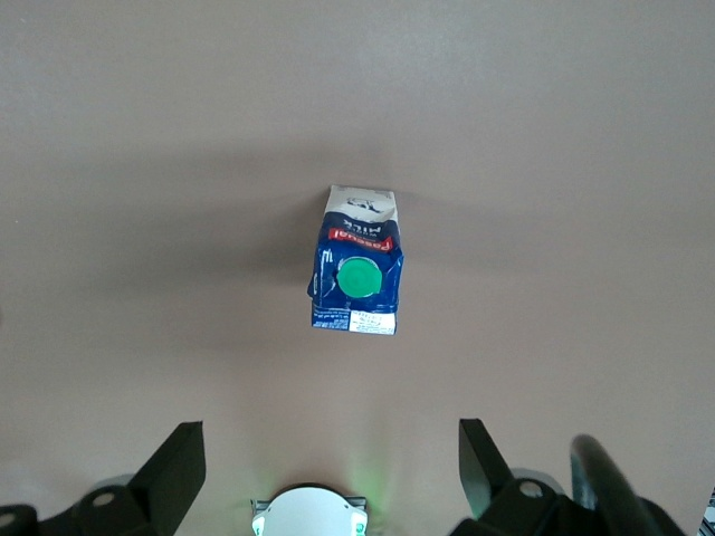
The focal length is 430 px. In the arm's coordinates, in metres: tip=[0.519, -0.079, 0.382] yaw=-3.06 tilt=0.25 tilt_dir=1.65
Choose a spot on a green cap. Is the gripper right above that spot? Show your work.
Green cap: at (359, 274)
Going straight down, the gripper lands at: (344, 257)
Error right in the picture ≈ 0.012 m
Error up in the picture ≈ -0.011 m
Picture right, in the arm's axes = (cos(yaw), sin(yaw)) = (cos(-3.06), sin(-3.06)) = (-0.997, -0.082)
Picture up, in the arm's axes = (-sin(yaw), cos(yaw)) = (0.082, -0.997)
Move = error right · picture right + error up · picture up = 0.012 · (-0.997, -0.082) + (-0.011) · (0.082, -0.997) = (-0.013, 0.010) m
Target = tip + move = (0.519, -0.079) + (-0.013, 0.010) = (0.506, -0.069) m
Distance to move = √((-0.013)² + 0.010²) = 0.016 m
Lined up (within 0.02 m)? 0.016 < 0.02, so yes
